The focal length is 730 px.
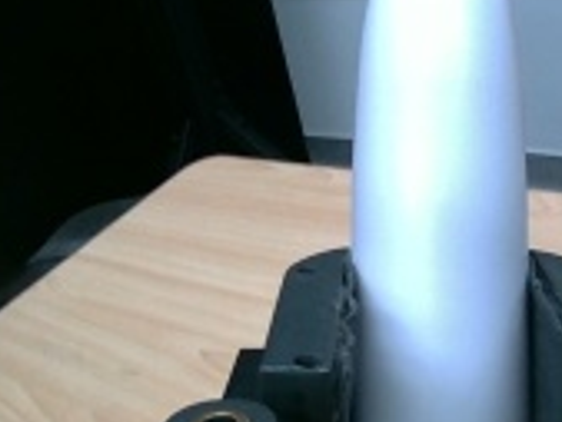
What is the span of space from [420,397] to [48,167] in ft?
4.042

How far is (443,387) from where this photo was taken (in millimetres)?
87

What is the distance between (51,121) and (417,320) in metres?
1.232

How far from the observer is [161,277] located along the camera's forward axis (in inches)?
17.68

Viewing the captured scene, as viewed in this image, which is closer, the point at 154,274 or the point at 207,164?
the point at 154,274

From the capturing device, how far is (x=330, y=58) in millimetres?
1425

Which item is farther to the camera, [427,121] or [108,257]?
[108,257]

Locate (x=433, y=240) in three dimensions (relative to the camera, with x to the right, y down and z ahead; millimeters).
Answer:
(20, 4, 90)

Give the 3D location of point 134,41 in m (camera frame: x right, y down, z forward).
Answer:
(-0.259, -0.305, 1.381)

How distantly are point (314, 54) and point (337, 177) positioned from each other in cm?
98.3

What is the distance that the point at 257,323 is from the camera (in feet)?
1.256

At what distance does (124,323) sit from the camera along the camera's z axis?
41.7cm

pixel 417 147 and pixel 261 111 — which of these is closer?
pixel 417 147

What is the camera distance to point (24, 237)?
122.6 centimetres

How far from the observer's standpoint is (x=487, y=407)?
0.087 m

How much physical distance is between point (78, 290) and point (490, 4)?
1.308 feet

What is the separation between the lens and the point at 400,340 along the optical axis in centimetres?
8.9

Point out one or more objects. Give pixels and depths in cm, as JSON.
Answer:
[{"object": "white electric toothbrush", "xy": [440, 201], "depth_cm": 9.1}]
